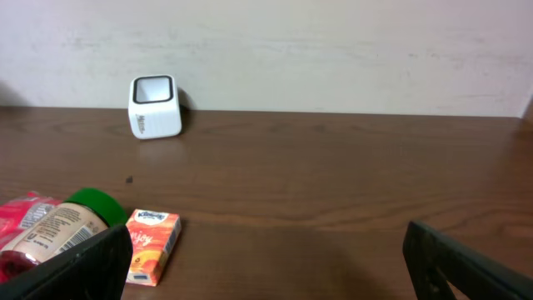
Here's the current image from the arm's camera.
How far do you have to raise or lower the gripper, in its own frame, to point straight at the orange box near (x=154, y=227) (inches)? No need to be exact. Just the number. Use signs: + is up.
-5

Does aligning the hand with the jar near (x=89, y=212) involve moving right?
nope

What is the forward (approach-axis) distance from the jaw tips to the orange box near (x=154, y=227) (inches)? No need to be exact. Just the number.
6

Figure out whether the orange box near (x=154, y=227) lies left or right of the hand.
left

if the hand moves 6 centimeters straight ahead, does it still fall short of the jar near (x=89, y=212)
yep

